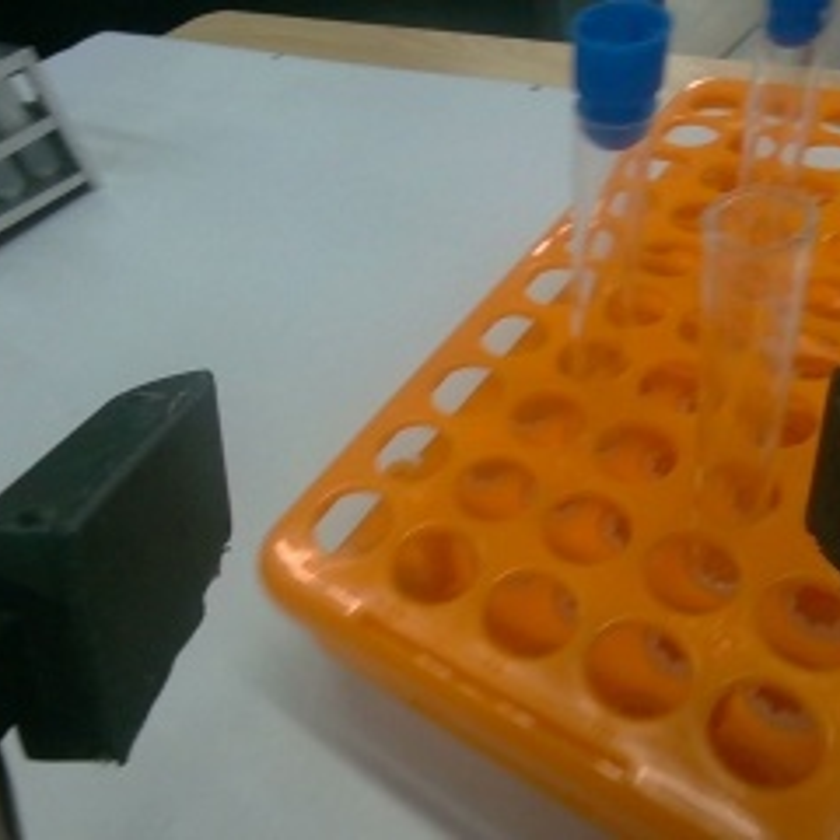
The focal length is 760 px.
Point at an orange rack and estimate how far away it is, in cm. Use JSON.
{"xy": [652, 656], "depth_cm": 13.7}
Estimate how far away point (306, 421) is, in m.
0.26
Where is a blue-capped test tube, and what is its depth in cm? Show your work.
Position in the image: (789, 47)
Endpoints: (751, 88), (817, 97)
Apparent size = sqrt((817 - 751)**2 + (97 - 88)**2) = 67 px
Physical size ~ 1.4 cm
Distance from the camera = focal length * physical size / apparent size = 760 * 1.4 / 67 = 15.9 cm
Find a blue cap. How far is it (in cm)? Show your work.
Position in the image: (617, 106)
Endpoints: (575, 73), (663, 73)
Apparent size = 663 - 575 = 88 px
Physical size ~ 1.4 cm
Distance from the camera = focal length * physical size / apparent size = 760 * 1.4 / 88 = 12.1 cm
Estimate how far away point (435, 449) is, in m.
0.18
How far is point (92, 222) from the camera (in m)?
0.38
